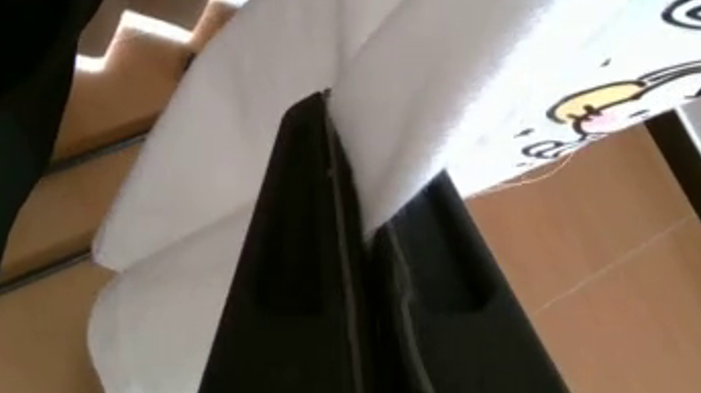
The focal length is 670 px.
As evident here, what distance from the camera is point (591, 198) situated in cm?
154.5

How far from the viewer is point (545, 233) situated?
1476mm

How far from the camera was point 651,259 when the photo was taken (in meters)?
1.548

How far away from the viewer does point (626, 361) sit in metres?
1.446

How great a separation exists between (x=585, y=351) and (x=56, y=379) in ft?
3.385

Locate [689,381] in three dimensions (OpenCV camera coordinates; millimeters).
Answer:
(719, 392, 1482)

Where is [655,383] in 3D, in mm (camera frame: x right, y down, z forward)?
(635, 389, 1453)

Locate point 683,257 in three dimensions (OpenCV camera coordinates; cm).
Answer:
(76.3, 13.7, 157.9)

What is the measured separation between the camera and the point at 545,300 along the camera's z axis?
1426 millimetres

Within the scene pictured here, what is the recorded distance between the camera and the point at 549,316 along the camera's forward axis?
4.652ft

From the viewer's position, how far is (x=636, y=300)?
1.500m

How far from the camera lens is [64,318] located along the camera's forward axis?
110.1 centimetres

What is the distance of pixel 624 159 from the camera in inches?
63.29
